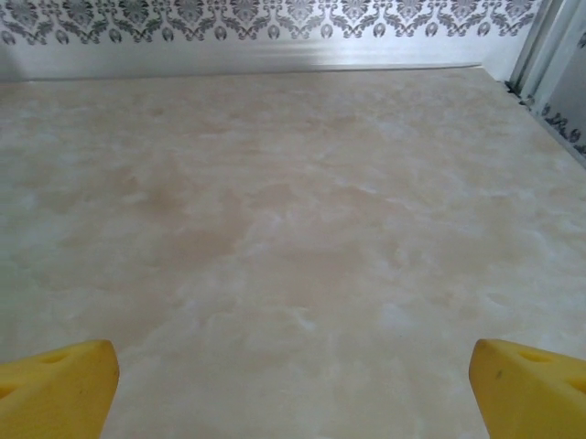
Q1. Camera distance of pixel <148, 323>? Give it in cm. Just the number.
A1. 19.7

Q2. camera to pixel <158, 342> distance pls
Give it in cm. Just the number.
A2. 18.9

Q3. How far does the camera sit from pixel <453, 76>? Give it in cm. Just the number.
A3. 41.4

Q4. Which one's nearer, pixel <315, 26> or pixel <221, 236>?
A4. pixel <221, 236>

